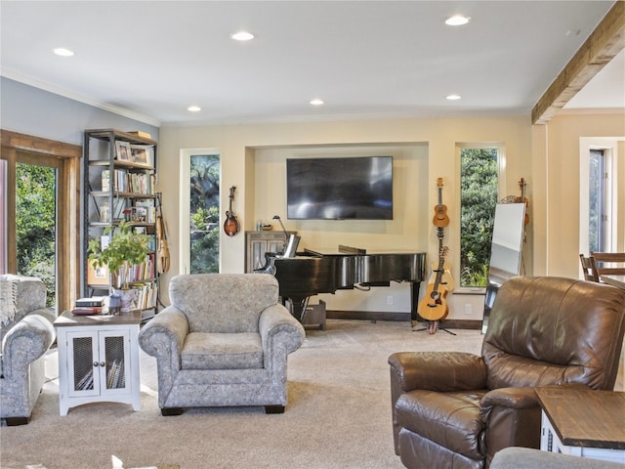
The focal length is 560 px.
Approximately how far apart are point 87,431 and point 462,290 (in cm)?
469

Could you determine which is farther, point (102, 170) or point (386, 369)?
point (102, 170)

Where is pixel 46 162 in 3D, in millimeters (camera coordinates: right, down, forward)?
(-2609, -704, 5520)

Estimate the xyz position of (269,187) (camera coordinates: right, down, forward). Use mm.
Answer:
(-579, -631, 7504)

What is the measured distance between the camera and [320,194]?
7.16 m

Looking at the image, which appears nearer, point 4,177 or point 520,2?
point 520,2

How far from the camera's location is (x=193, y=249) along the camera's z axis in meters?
7.54

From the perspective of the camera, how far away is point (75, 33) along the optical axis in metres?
3.89

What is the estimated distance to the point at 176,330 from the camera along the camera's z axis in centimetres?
362

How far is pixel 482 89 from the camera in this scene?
5.48 meters

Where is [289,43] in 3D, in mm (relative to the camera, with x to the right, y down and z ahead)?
(-167, -1387, 4090)

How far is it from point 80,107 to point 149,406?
11.4ft

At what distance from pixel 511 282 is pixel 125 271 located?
310 cm

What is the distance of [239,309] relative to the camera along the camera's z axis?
163 inches

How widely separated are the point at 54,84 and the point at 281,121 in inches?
107

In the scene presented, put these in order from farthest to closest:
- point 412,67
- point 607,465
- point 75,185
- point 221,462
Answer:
point 75,185 → point 412,67 → point 221,462 → point 607,465

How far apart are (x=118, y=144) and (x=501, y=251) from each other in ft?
14.5

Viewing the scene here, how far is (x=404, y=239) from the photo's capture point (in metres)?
7.18

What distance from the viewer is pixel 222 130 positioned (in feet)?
23.8

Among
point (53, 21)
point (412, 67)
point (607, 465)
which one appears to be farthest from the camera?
point (412, 67)

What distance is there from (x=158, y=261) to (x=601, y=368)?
551cm

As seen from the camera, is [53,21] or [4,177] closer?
[53,21]

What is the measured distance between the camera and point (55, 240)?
5691 millimetres
